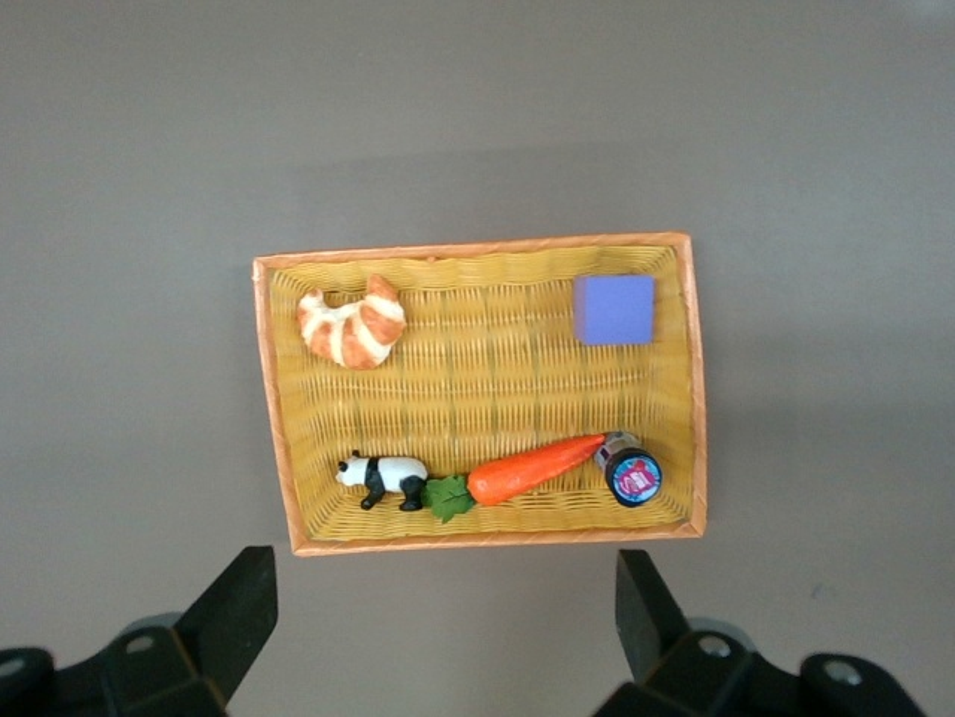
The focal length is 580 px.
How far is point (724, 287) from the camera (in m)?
0.58
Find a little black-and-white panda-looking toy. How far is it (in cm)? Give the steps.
Location: (382, 477)
Endpoints: (336, 476), (423, 488)
Size in pixels = √((423 - 336)² + (488 - 476)²) = 88 px
Actual size ≈ 8.7 cm
Distance from the camera = focal length · actual size / size in pixels = 580 · 8.7 / 88 = 57.3 cm
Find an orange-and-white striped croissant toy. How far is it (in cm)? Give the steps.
Location: (355, 335)
Endpoints: (305, 340), (404, 312)
Size in pixels = √((404 - 305)² + (340 - 312)²) = 103 px
Actual size ≈ 9.7 cm
Distance from the camera = focal length · actual size / size in pixels = 580 · 9.7 / 103 = 54.6 cm
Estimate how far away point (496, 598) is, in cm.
61.5
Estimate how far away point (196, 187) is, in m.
0.57
